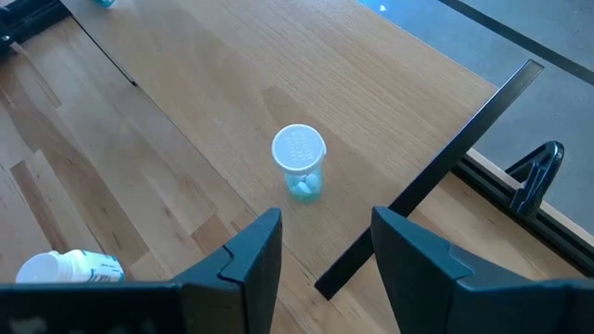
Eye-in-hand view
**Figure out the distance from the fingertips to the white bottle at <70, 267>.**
11.2 inches.

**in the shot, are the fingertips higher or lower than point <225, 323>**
Higher.

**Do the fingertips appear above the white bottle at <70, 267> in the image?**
Yes.

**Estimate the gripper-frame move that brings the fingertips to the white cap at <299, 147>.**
0.5 inches left; 0.5 inches up; 2.0 inches forward.

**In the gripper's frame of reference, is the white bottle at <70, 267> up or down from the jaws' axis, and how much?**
4.9 inches down.

